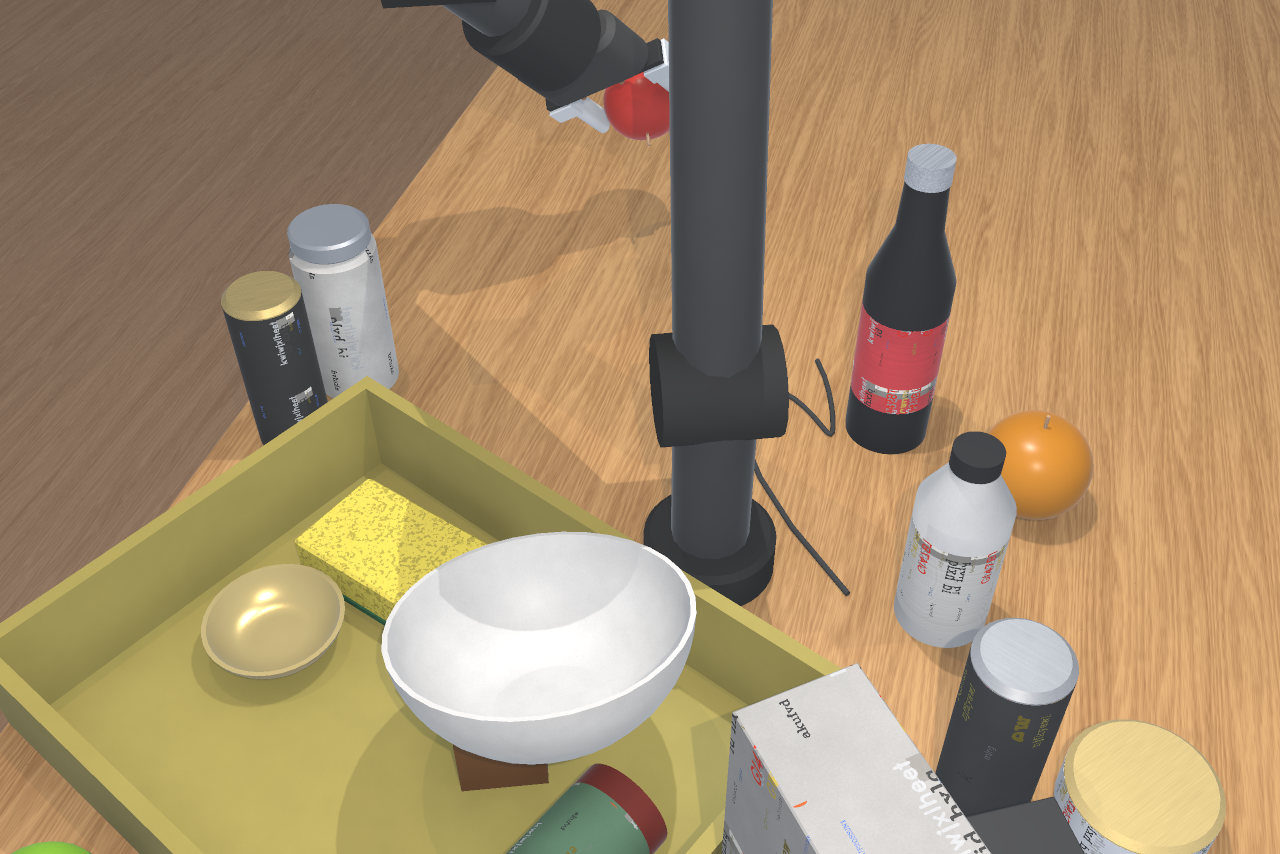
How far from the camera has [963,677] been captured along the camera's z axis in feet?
2.15

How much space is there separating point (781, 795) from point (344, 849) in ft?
1.04

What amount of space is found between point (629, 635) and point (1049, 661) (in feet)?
0.75

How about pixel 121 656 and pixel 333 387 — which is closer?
pixel 121 656

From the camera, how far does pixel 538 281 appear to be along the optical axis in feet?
3.56

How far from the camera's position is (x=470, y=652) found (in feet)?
2.39

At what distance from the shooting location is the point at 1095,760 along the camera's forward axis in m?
0.70

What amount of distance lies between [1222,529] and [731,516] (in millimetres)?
354

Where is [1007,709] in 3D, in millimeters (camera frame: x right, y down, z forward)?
(181, 139, 628)

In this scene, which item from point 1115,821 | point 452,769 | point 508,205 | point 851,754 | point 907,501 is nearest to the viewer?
point 851,754

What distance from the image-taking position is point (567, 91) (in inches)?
37.55

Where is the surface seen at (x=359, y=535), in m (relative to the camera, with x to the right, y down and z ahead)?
(-0.181, 0.070, 0.825)

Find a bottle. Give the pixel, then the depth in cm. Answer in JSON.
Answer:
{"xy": [905, 313], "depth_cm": 84.3}

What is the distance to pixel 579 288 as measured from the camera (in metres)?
1.08

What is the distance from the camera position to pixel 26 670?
2.452 ft

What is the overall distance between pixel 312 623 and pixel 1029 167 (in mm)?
795

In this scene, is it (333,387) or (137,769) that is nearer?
(137,769)

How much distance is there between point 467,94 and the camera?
2747 millimetres
